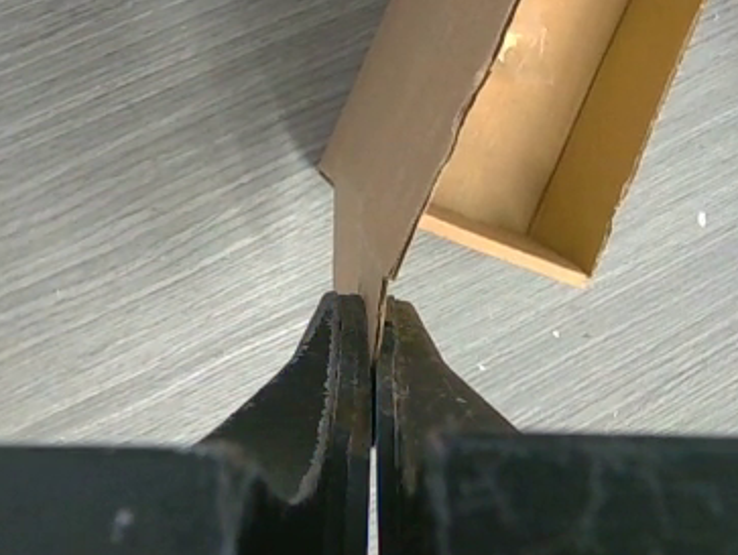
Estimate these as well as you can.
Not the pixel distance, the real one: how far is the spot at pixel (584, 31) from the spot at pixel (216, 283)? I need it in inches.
7
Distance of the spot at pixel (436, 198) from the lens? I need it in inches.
12
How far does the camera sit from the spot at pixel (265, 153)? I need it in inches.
11
